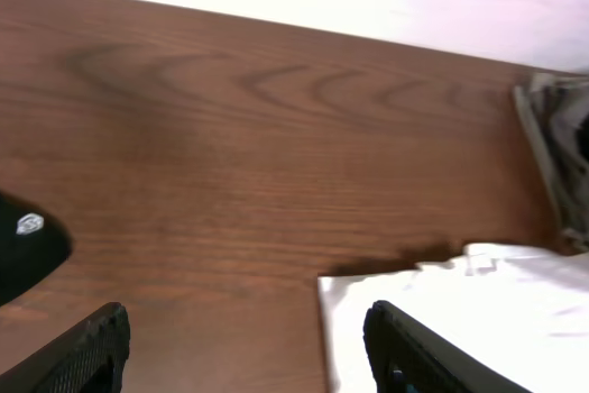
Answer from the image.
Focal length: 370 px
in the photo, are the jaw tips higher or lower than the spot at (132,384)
higher

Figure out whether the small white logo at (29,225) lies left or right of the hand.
left

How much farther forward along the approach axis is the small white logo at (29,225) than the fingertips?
188mm

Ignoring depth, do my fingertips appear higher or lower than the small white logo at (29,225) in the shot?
lower

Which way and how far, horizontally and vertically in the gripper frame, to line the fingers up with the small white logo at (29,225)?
left 183mm and down 86mm

